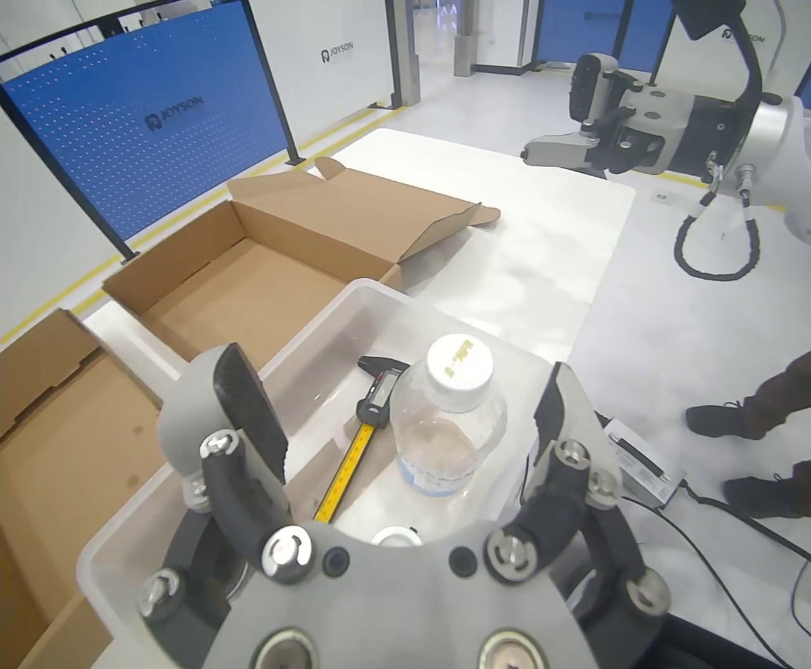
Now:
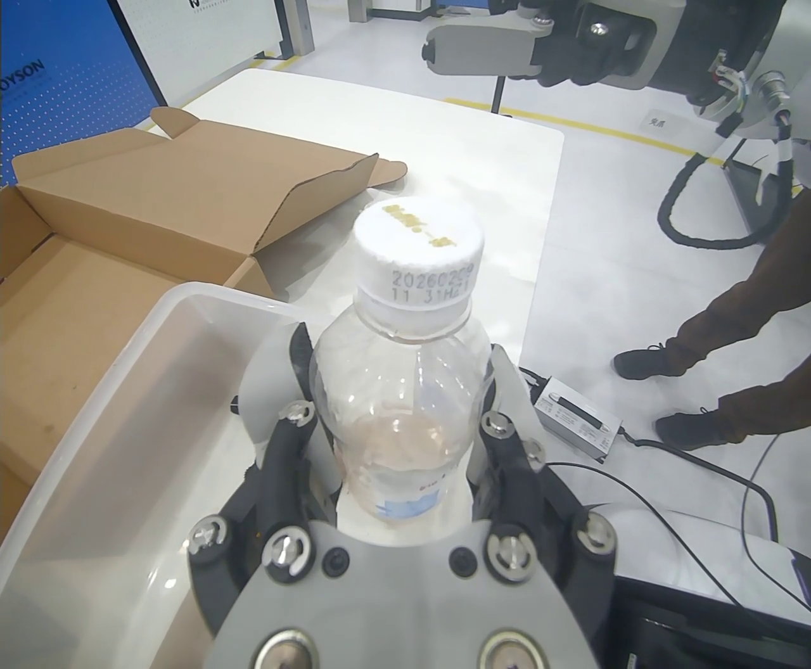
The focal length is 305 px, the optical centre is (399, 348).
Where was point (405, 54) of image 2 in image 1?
[504, 106]
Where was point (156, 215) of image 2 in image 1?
[333, 233]
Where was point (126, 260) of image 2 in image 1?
[297, 260]
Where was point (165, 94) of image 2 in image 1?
[293, 135]
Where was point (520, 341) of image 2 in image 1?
[574, 346]
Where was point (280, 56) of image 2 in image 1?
[390, 106]
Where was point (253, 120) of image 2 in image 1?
[383, 170]
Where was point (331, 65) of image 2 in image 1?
[433, 114]
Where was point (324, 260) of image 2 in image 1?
[430, 273]
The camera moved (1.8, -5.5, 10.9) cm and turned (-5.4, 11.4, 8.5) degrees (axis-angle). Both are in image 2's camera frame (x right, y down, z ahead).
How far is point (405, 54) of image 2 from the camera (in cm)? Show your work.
Same point in image 1: (504, 106)
Lens distortion: too large to triangulate
Depth by eye ≈ 259.0 cm
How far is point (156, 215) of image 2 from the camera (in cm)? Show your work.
Same point in image 1: (333, 233)
Lens distortion: too large to triangulate
Depth by eye ≈ 24.1 cm
